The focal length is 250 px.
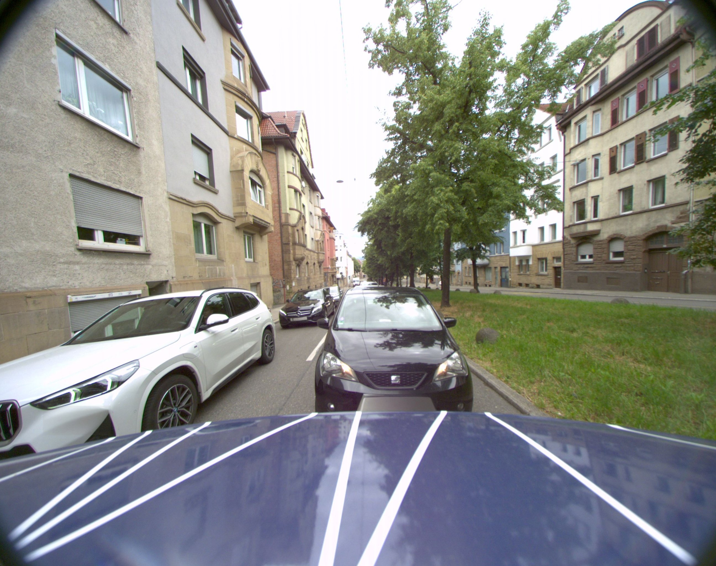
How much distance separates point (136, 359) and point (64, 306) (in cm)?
495

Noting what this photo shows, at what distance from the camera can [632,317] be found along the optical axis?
6.96 meters

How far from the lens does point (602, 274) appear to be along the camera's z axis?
1939 centimetres

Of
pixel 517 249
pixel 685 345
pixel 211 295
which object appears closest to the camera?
pixel 685 345

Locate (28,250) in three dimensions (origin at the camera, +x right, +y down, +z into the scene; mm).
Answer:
(-6576, -693, 4991)

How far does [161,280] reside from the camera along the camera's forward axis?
26.8 ft

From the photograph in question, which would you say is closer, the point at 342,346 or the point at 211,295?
the point at 342,346

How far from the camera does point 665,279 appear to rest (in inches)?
620

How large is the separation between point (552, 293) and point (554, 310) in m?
15.5

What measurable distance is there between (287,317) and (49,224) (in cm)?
611

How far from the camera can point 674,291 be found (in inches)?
606

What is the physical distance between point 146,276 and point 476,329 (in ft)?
32.4

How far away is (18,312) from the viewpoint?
15.6ft

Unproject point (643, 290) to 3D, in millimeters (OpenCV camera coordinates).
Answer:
(18959, 309, 16805)

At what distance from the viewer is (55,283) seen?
5418mm

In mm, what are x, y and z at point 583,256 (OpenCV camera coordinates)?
(19554, -2544, 21934)

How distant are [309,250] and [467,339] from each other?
25.7 m

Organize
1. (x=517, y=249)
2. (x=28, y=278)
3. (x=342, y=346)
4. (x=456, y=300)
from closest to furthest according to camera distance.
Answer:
(x=342, y=346) → (x=28, y=278) → (x=456, y=300) → (x=517, y=249)

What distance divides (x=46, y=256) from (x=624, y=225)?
92.9 ft

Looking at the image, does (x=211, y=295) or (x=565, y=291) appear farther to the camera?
(x=565, y=291)

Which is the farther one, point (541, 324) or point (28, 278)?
point (541, 324)

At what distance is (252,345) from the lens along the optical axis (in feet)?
14.9

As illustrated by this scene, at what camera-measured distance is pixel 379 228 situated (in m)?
15.8
